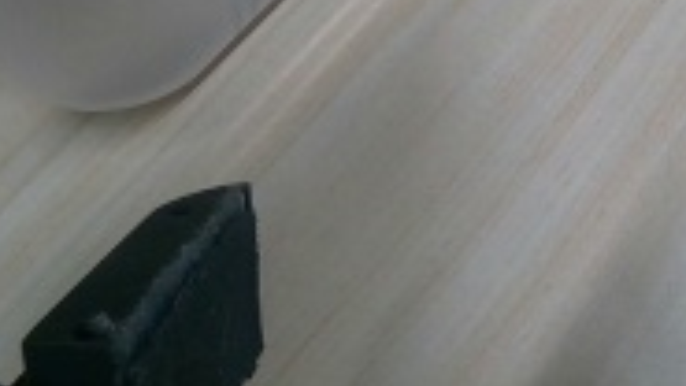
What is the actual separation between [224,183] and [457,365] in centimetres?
5.2

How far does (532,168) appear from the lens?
5.75 inches

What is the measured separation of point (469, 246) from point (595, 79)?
44 mm

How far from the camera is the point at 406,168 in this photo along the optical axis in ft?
0.482

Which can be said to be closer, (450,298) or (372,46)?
(450,298)

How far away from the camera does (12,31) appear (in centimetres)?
11.8

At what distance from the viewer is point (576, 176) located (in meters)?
0.145

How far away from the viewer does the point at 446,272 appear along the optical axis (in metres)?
0.138

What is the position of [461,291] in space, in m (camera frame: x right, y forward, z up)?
(0.021, 0.137, -0.017)

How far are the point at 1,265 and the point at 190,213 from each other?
66 mm

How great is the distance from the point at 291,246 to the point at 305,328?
0.58 inches

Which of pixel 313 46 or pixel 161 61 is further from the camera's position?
pixel 313 46

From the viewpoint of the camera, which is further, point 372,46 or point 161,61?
point 372,46

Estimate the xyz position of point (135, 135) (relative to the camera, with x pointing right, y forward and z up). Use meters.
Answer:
(-0.036, 0.152, 0.010)

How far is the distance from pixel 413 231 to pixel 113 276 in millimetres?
72

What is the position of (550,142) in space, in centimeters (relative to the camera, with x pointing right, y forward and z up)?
(3.9, 14.8, 0.9)

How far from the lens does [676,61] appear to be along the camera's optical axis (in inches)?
6.12

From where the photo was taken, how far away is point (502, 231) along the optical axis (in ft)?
0.462

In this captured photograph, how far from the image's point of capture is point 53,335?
68mm

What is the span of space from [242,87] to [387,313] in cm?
5.2

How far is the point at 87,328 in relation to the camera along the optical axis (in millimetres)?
70
